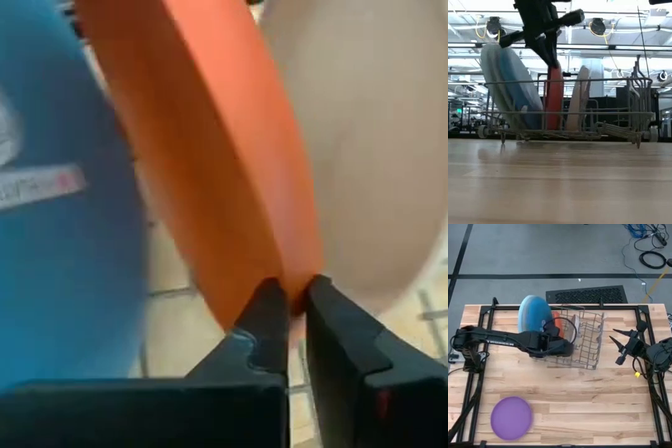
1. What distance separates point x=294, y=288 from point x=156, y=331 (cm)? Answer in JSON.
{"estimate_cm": 19.6}
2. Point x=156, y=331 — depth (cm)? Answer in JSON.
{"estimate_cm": 27.2}
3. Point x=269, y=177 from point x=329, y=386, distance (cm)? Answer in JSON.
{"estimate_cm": 4.3}
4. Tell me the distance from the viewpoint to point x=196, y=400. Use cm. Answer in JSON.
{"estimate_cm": 3.6}
